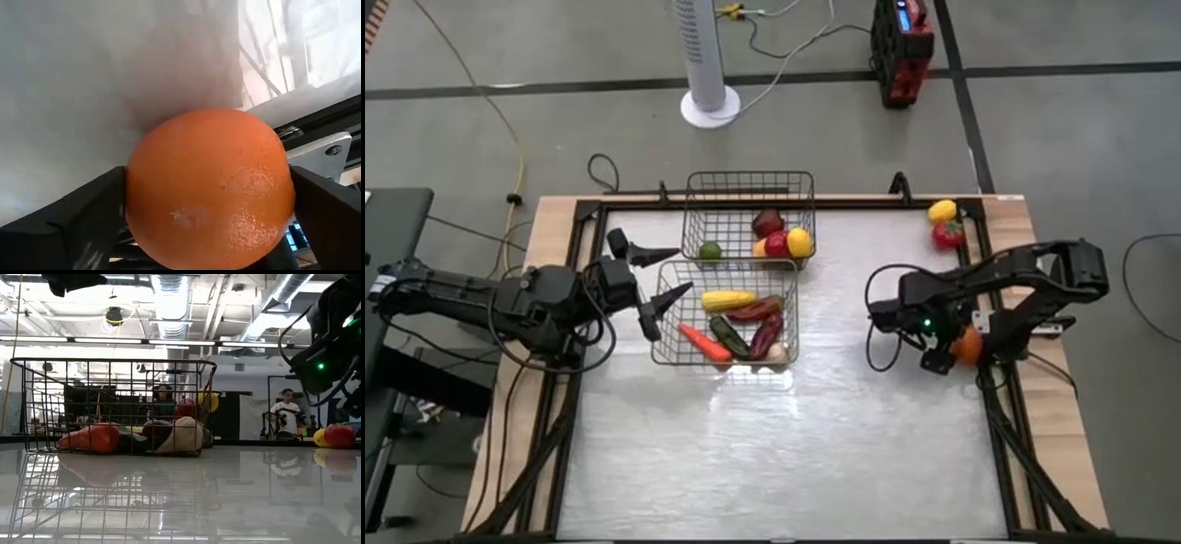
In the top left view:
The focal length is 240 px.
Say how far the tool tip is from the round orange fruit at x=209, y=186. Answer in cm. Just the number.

2.7

